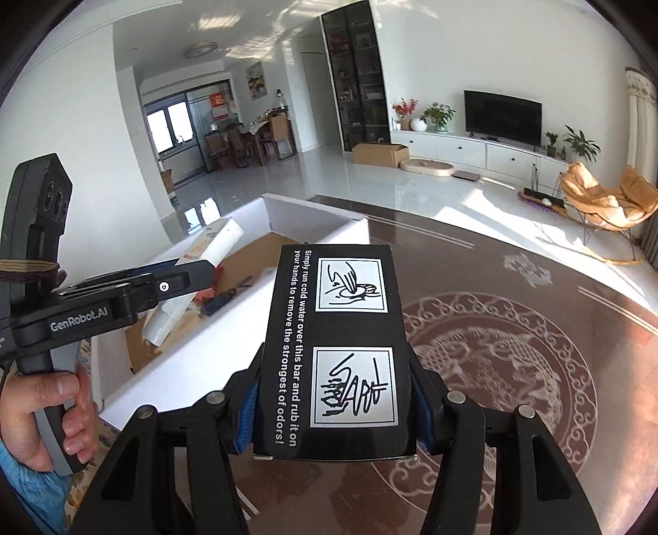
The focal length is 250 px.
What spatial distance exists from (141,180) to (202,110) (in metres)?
4.00

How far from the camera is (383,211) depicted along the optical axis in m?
0.66

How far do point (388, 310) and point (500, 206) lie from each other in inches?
82.39

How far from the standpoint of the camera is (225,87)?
13.035 feet

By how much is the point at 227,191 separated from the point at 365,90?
2288 millimetres

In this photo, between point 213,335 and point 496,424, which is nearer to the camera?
point 496,424

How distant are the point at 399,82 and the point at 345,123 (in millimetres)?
1012

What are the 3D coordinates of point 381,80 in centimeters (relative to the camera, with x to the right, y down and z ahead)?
(58.5, -242.3, 231.6)

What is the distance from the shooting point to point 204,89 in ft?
12.06

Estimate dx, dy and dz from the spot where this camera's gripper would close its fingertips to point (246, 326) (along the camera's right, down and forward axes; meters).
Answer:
(-0.100, 0.015, 0.142)

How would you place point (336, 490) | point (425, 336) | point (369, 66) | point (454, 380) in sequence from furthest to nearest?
point (369, 66) → point (425, 336) → point (454, 380) → point (336, 490)

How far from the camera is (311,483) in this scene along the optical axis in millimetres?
205

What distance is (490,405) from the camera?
0.24 metres

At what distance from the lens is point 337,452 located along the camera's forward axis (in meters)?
0.07

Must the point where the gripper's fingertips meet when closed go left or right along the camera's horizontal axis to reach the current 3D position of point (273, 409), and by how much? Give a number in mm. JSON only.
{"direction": "left", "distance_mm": 22}

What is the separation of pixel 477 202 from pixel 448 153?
981 mm

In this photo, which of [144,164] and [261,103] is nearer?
[144,164]

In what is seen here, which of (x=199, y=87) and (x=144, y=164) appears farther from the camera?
(x=199, y=87)

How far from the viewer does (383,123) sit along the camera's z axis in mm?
2700

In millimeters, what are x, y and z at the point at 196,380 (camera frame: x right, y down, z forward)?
(-152, 110, 234)

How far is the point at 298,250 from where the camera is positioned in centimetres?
12.3

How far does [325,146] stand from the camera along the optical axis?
424.9 cm

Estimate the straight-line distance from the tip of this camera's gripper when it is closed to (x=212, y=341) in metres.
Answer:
0.17

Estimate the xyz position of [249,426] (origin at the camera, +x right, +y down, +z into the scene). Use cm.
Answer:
(-2.8, 4.9, 7.1)

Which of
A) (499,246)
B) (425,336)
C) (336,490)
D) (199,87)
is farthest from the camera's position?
(199,87)

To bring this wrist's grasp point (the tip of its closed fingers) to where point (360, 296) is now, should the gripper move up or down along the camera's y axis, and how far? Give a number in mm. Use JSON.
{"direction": "up", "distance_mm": 30}

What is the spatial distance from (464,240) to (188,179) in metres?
5.37
